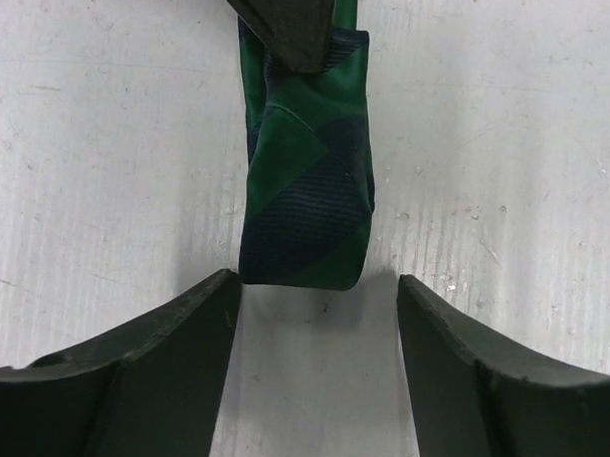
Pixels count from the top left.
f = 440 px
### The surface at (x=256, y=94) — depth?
About 14.8 cm

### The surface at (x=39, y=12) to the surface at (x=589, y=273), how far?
About 22.0 cm

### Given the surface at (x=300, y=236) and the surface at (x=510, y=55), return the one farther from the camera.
The surface at (x=510, y=55)

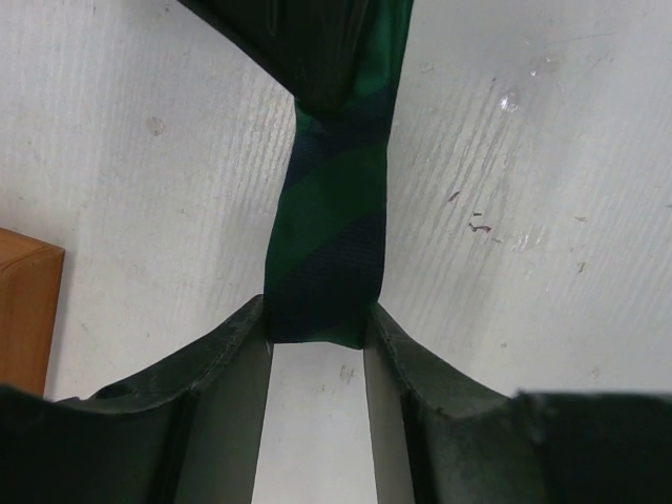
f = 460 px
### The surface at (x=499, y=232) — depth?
About 17.8 cm

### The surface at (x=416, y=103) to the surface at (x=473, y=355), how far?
About 10.5 cm

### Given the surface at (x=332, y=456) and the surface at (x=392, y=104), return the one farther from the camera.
The surface at (x=332, y=456)

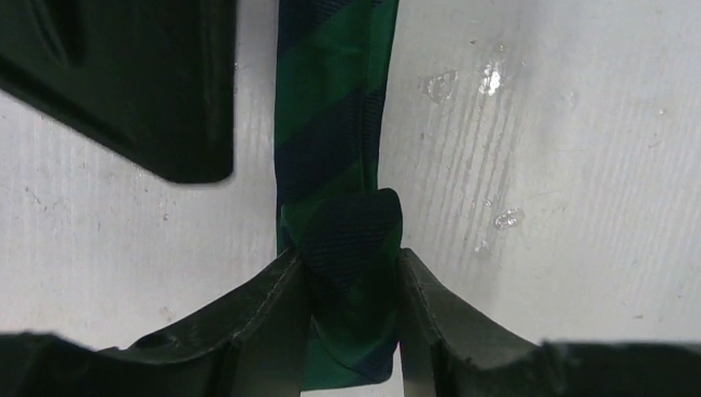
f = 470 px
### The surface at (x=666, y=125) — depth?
About 17.4 cm

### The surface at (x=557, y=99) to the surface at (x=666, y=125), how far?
About 4.5 cm

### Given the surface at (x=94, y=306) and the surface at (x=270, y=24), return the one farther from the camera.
The surface at (x=94, y=306)

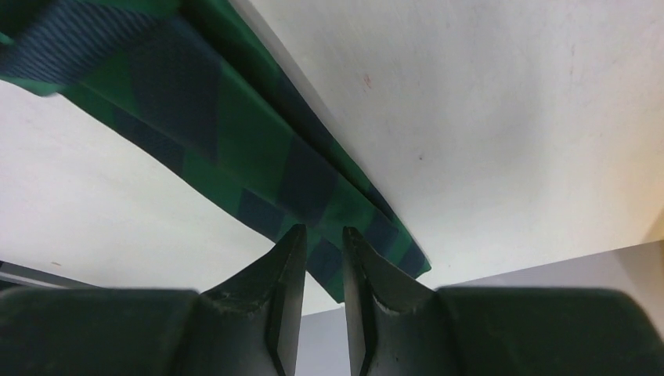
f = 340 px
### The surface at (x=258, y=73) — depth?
About 9.6 cm

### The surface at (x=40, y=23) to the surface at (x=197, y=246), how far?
About 13.9 cm

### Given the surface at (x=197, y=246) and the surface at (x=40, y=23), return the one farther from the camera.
The surface at (x=197, y=246)

